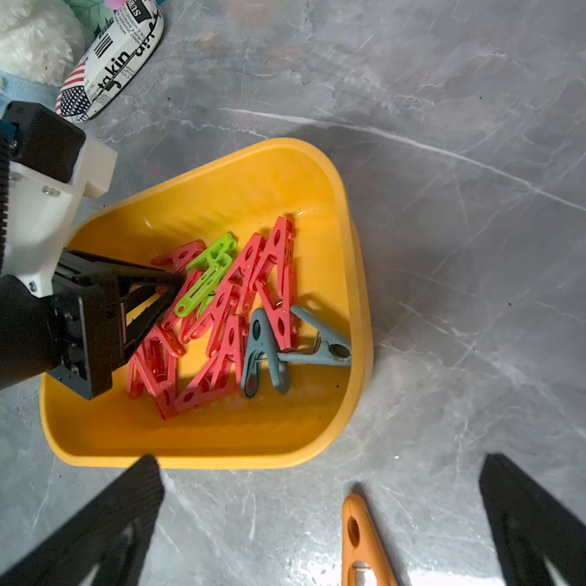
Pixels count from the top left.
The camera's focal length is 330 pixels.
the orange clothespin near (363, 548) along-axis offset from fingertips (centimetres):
4
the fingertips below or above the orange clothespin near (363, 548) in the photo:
above
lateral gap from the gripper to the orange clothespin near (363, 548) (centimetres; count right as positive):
3
